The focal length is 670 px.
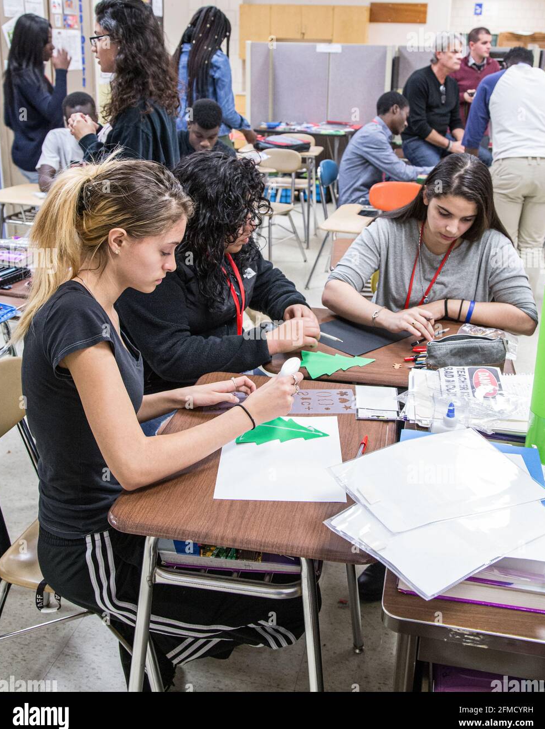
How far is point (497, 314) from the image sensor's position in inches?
71.6

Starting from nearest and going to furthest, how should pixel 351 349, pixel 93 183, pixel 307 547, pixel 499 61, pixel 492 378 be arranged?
pixel 307 547, pixel 93 183, pixel 492 378, pixel 351 349, pixel 499 61

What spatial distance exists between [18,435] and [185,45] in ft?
8.46

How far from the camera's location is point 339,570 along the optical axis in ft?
6.52

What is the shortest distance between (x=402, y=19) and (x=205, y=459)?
30.9 ft

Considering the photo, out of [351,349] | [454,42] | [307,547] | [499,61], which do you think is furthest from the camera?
[499,61]

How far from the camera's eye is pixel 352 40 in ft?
29.6

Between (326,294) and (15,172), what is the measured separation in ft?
12.9

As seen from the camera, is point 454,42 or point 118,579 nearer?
point 118,579

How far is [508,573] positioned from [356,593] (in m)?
0.87

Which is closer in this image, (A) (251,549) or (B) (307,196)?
(A) (251,549)

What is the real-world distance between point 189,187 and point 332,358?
21.8 inches

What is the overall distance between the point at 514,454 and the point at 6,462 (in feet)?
6.64

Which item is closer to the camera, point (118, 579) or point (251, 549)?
point (251, 549)

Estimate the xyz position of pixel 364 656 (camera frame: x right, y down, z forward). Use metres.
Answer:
(0.23, 0.73, 1.67)

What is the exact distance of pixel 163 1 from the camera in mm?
7298

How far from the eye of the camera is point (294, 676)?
160cm

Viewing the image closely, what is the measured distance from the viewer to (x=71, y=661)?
5.38 feet

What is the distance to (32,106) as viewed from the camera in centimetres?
421

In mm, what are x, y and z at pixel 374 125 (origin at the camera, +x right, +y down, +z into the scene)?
(660, -1553, 4310)

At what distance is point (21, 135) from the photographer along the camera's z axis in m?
4.21

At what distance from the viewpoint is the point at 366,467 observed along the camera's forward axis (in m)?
1.03

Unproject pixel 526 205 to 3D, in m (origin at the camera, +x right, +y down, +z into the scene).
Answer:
(1.48, -0.92, 3.87)
